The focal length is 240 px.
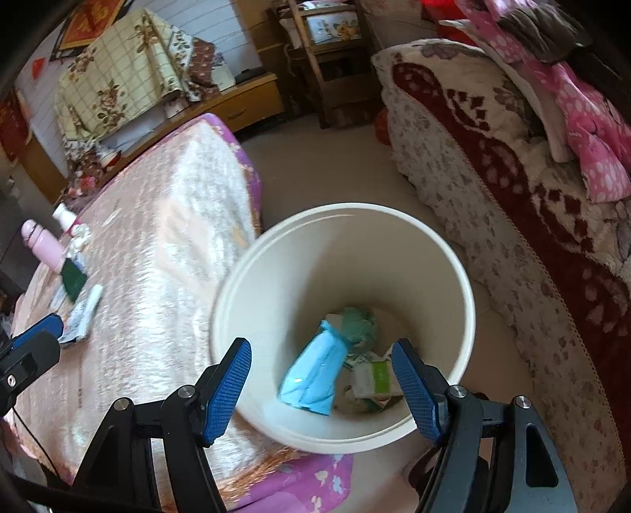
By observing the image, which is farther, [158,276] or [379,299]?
[379,299]

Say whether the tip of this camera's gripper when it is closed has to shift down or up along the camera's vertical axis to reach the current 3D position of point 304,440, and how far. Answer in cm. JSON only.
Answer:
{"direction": "down", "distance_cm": 9.6}

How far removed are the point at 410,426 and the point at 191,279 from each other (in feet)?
0.861

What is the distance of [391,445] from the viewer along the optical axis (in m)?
0.410

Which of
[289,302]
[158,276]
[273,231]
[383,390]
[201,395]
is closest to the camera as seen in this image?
[201,395]

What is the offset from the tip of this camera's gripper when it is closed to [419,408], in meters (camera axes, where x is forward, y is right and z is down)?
(-0.054, 0.036, 0.011)

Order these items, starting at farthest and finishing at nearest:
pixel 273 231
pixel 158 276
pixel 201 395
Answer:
pixel 273 231 → pixel 158 276 → pixel 201 395

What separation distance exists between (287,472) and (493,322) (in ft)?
1.804

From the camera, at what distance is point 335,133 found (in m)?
1.137

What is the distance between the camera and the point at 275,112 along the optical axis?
1.176m

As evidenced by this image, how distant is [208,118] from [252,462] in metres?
0.766

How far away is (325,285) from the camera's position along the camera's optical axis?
398 millimetres

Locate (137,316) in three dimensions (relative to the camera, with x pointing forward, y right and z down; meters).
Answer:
(0.166, -0.156, 0.031)

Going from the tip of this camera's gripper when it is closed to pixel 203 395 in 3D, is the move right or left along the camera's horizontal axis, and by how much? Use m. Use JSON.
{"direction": "left", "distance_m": 0.041}

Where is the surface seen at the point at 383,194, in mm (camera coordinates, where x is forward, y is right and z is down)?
(799, 232, -302)

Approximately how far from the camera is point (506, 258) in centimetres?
35.4

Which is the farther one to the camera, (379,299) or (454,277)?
(379,299)

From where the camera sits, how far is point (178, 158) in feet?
1.175

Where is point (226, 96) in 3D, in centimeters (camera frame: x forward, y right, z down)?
(99.4, -50.7, -101.9)

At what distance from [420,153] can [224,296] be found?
0.606 meters

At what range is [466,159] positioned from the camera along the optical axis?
0.347 metres

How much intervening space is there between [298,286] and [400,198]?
58.2cm

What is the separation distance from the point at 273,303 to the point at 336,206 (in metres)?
0.160

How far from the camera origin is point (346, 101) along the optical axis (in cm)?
99.5

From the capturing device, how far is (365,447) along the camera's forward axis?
153 millimetres

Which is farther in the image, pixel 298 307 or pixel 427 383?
pixel 298 307

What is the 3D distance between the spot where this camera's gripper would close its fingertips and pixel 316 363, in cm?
18.3
